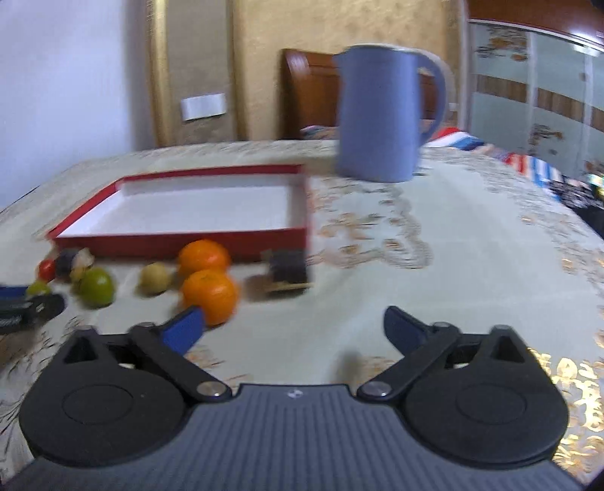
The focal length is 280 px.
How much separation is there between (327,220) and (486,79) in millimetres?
3551

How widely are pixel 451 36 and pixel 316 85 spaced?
1.986m

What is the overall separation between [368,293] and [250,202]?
0.213 metres

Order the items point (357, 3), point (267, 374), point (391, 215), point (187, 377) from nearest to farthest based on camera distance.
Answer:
point (187, 377)
point (267, 374)
point (391, 215)
point (357, 3)

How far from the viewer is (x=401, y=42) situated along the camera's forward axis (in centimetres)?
157.7

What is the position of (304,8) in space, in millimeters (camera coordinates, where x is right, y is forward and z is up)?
(48, 1091, 1202)

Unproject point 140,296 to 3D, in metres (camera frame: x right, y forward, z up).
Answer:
(-0.136, 0.219, -0.049)

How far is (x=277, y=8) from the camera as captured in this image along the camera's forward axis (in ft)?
3.337

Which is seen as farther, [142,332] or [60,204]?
[60,204]

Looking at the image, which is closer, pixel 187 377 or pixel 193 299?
pixel 187 377

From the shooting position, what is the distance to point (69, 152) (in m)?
0.794

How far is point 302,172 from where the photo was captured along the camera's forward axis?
40.3cm

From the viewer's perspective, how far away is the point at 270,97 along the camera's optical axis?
121.9cm

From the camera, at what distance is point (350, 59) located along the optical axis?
38.7cm

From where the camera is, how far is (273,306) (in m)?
0.211

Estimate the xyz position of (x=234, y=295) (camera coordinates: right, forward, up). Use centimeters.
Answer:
(-4.2, 19.3, -3.9)

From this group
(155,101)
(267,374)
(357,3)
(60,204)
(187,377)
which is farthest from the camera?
(357,3)

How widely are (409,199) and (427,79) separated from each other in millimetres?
2098

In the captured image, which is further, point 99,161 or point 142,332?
point 99,161

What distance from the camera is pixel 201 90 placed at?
0.976 m

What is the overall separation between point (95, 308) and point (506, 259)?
1.367 feet

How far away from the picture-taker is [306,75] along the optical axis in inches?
46.67

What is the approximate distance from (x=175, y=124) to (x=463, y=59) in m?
2.933
